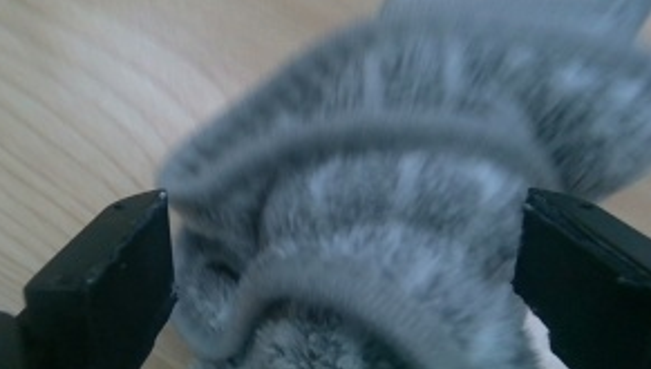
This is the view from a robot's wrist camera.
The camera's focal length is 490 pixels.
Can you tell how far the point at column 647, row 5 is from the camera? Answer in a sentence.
The camera is 0.186 m from the point at column 647, row 5.
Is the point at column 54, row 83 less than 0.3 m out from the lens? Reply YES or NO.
YES
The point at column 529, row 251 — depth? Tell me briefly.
Around 0.091 m.
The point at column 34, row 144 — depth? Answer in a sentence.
It's 0.154 m away.
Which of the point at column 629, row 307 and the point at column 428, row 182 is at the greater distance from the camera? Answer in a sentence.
The point at column 428, row 182 is the farther one.
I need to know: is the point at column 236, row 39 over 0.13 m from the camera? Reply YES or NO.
YES
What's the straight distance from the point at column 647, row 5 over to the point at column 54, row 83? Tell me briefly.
0.216 m
